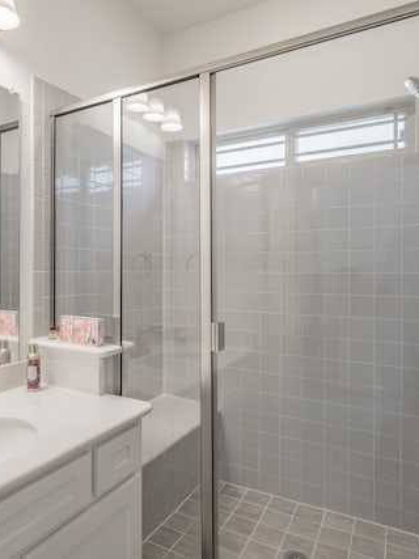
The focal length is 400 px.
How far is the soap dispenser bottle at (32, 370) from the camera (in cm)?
160.3
